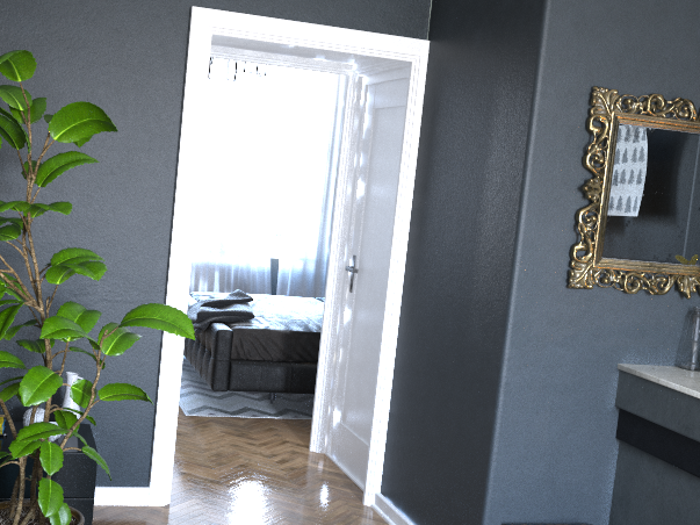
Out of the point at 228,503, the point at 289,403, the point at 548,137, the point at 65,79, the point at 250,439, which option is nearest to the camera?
the point at 548,137

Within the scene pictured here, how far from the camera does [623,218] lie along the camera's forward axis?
4044mm

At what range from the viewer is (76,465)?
4.10 m

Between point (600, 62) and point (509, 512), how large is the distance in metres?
1.77

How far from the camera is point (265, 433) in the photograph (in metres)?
6.26

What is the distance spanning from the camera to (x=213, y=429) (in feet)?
20.5

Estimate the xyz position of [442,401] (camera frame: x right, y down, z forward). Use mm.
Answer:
(400, 600, 4458)

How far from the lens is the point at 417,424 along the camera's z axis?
4.70 metres

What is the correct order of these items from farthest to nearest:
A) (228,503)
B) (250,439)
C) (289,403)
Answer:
(289,403) > (250,439) > (228,503)

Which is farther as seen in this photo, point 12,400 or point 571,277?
point 12,400

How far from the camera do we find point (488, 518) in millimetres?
4023

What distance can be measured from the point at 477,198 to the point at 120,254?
1605mm

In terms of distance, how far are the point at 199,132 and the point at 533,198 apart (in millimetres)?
1573

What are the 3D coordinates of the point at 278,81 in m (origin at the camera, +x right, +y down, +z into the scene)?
(-0.66, -1.64, 9.37)

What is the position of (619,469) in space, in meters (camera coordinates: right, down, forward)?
(1.08, 0.83, 4.16)

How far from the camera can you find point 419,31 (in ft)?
16.2

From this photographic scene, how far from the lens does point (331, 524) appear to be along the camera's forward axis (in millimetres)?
4745

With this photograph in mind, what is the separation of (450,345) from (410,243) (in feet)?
2.30

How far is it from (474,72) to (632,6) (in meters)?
0.72

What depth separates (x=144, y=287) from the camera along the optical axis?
183 inches

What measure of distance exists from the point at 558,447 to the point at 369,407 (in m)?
1.49

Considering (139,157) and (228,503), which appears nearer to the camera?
(139,157)

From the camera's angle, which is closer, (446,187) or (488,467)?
(488,467)
